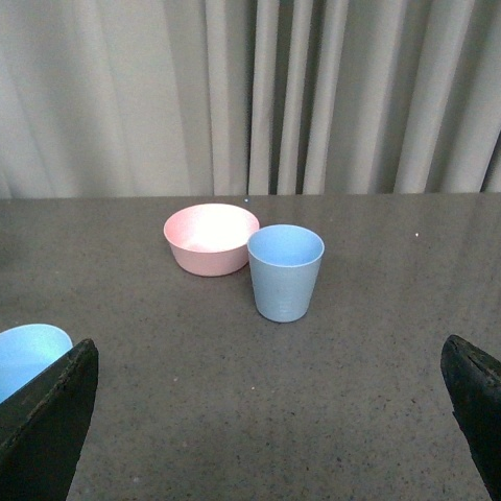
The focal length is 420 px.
Prompt: What is the distance that the fingertips are from the blue cup at [286, 253]?
Response: Distance is 36.3 cm.

